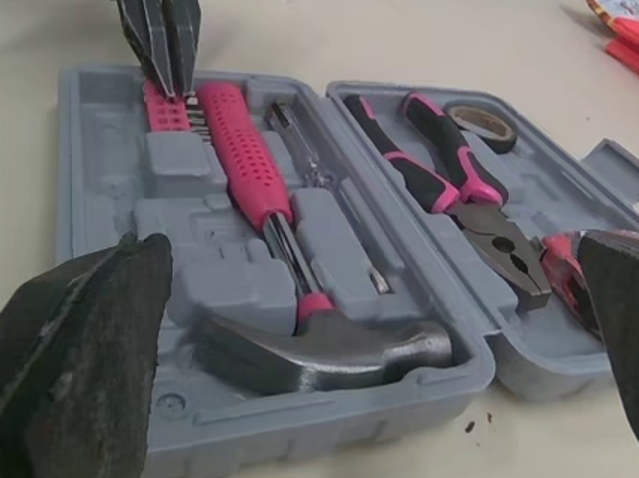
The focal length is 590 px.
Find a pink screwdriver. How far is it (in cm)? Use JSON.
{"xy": [257, 188], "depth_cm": 22.1}
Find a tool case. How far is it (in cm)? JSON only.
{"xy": [131, 179], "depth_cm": 22.3}
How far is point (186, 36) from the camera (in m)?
0.274
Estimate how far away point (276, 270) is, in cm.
18.9
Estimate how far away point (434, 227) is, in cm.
22.6
